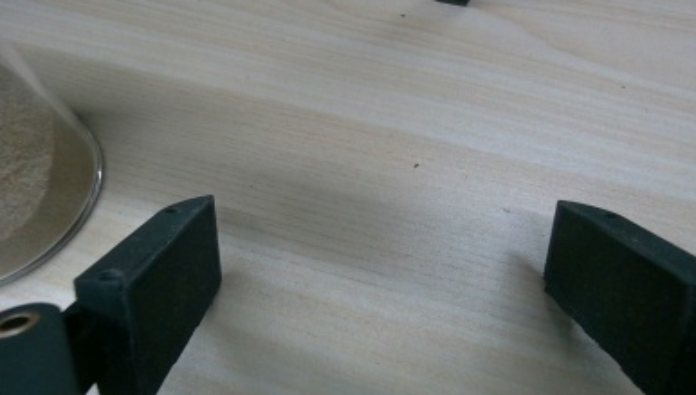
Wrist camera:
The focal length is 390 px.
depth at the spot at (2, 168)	8.3 cm
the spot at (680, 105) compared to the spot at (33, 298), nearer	the spot at (33, 298)
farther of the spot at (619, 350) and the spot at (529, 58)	the spot at (529, 58)
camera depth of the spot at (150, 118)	12.6 cm
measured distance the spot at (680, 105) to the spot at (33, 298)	20.1 cm
